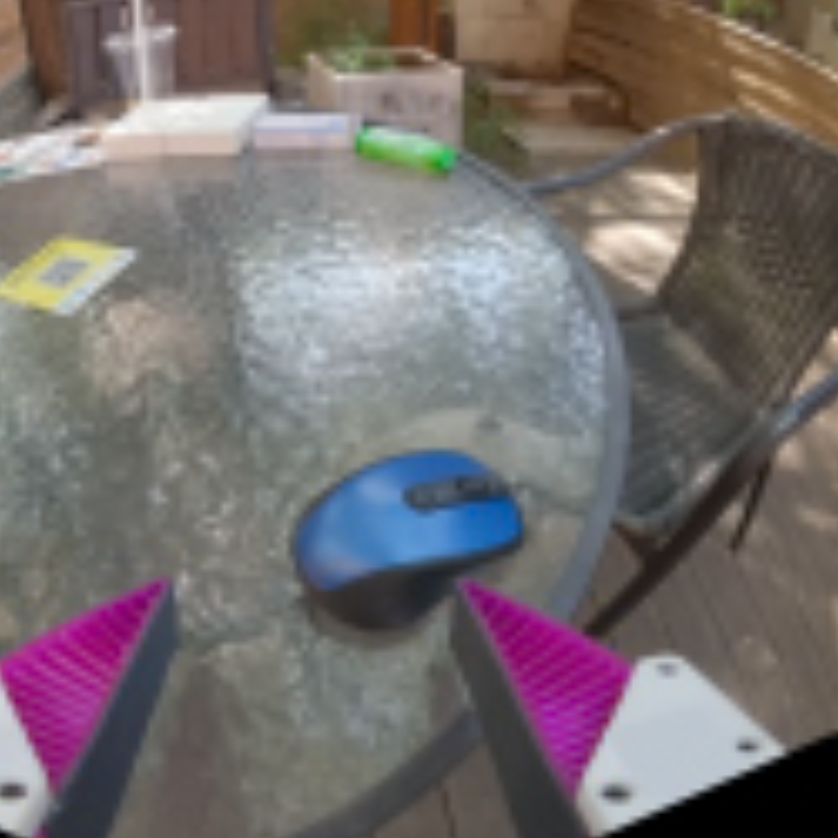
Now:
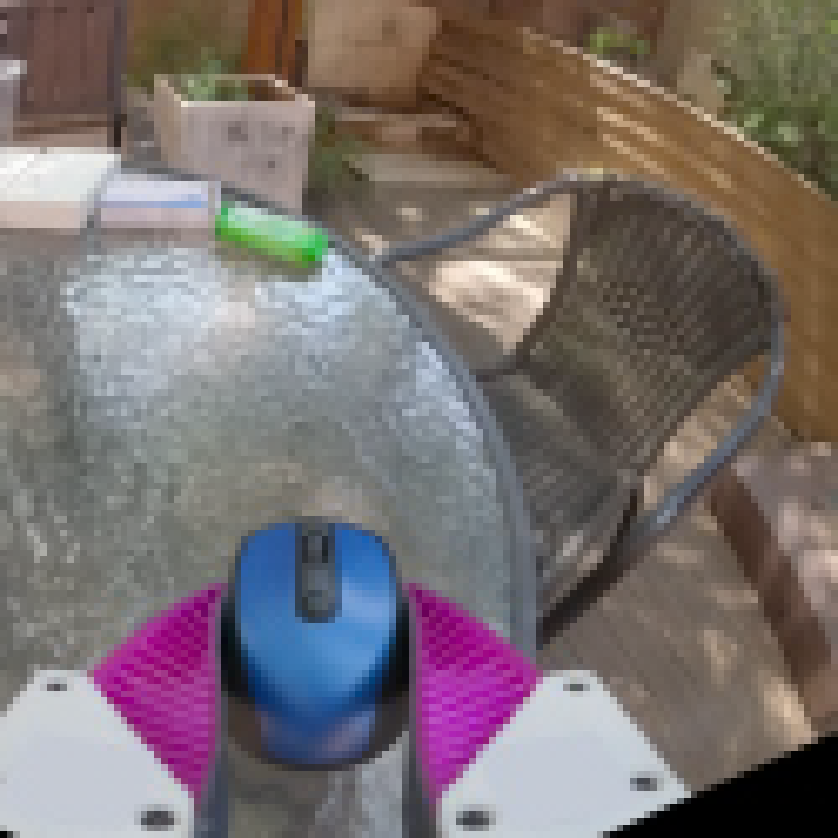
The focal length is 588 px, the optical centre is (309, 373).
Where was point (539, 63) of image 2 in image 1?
[675, 28]
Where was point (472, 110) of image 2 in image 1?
[617, 77]
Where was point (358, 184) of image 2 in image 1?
[513, 152]
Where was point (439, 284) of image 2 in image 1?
[594, 246]
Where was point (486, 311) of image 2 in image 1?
[639, 271]
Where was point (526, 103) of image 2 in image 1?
[668, 68]
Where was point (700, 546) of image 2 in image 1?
out of view
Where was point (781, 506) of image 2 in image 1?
out of view
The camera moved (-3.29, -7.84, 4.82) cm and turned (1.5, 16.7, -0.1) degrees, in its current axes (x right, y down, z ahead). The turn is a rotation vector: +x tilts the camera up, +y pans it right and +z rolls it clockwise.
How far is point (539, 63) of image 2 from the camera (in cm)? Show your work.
Same point in image 1: (675, 28)
Lens distortion: too large to triangulate
Depth ≈ 252.0 cm
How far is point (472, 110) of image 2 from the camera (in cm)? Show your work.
Same point in image 1: (617, 77)
Lens distortion: too large to triangulate
Depth ≈ 307.6 cm
